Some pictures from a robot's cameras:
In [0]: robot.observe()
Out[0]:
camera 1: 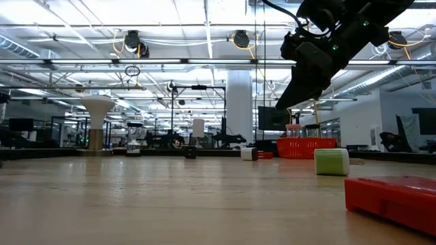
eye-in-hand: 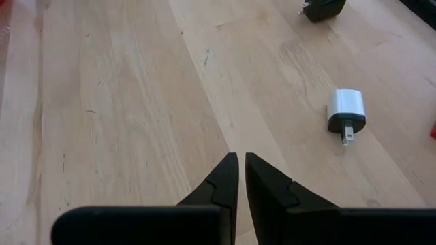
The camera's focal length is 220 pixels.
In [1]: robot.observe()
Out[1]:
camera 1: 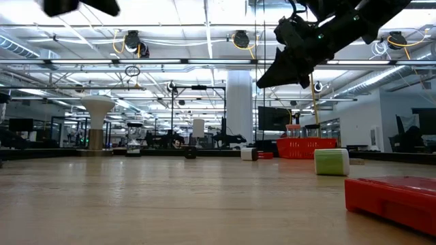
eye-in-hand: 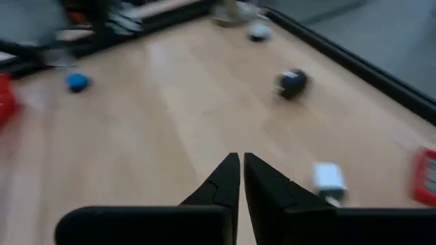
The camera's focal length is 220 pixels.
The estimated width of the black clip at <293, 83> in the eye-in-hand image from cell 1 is 4.1 cm.
